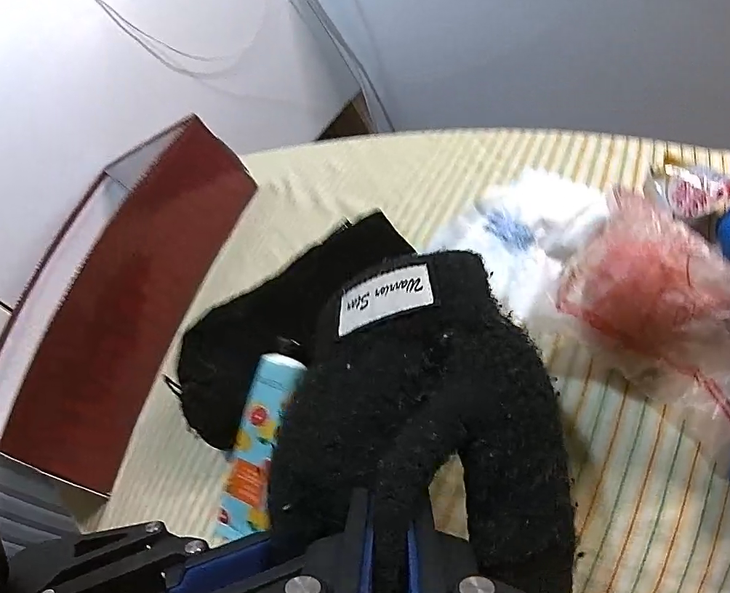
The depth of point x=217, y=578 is 5 in.
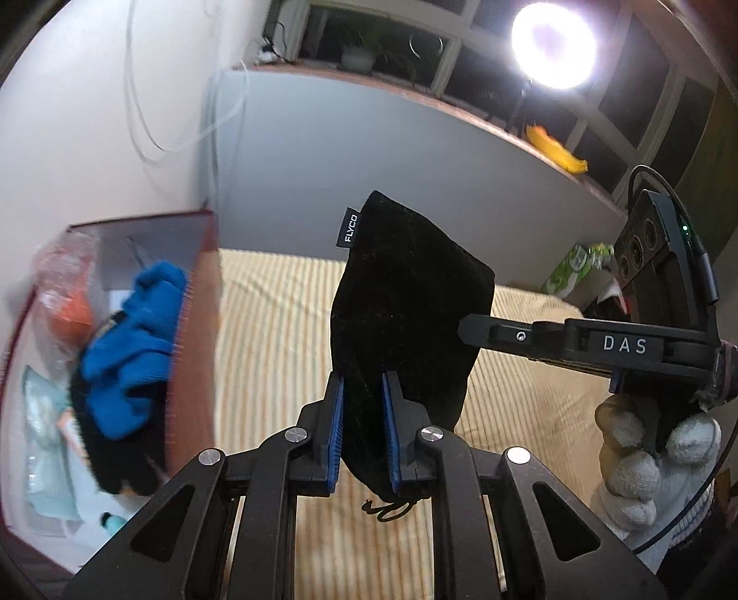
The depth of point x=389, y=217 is 5 in.
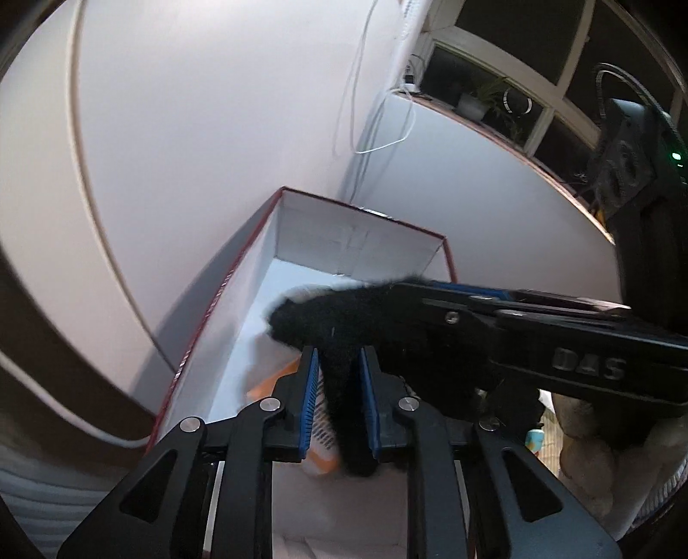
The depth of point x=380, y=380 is 4 in.
